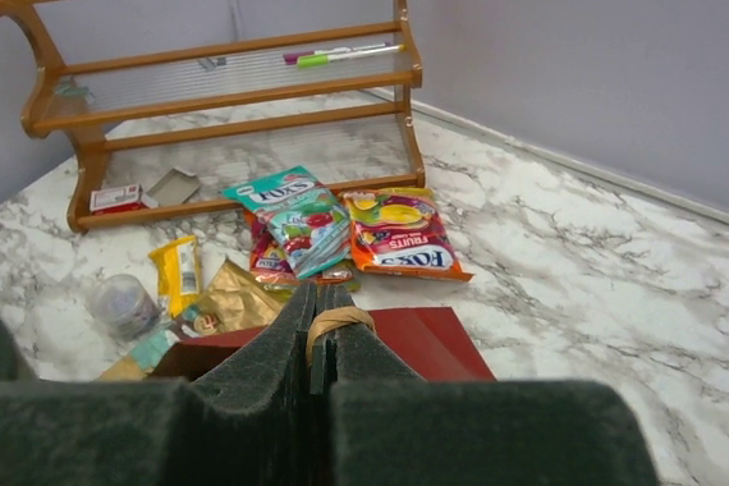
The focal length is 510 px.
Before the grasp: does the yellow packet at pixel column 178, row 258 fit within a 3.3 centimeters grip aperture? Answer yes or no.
no
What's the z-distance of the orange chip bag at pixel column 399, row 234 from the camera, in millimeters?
Estimated at 601 millimeters.
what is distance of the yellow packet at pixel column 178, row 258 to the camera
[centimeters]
About 61.7 centimeters from the camera.
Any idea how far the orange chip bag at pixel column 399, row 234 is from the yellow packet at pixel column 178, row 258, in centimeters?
roughly 27.2 centimeters
